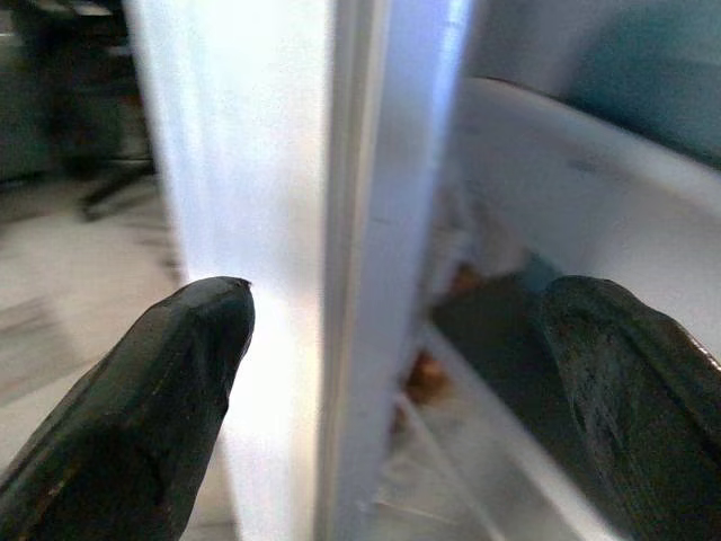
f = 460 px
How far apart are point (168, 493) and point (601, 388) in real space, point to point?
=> 0.072 m
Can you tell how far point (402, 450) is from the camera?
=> 0.864 m
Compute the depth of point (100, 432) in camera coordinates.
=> 0.055 m
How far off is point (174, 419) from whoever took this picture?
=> 0.065 m
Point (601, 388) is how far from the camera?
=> 0.078 m
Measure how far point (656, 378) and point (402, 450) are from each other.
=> 0.869 m
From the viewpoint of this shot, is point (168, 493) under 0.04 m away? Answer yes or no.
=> No
